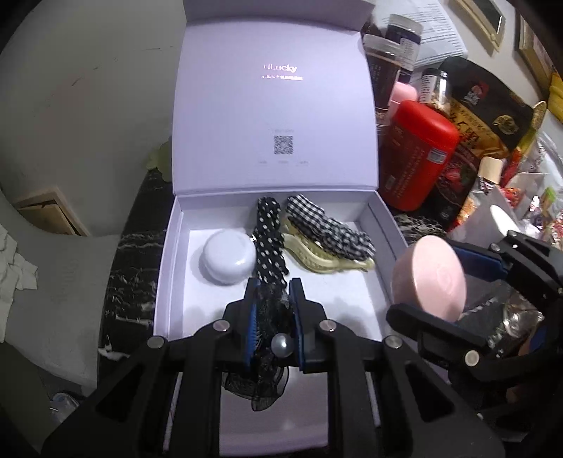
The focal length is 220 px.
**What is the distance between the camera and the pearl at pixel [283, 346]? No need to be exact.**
3 inches.

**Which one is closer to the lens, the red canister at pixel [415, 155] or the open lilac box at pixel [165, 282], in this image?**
The open lilac box.

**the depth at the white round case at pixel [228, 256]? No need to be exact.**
7 inches.

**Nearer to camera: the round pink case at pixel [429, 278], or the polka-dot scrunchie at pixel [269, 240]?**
The round pink case.

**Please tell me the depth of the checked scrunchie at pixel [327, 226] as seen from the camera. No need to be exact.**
8 inches.

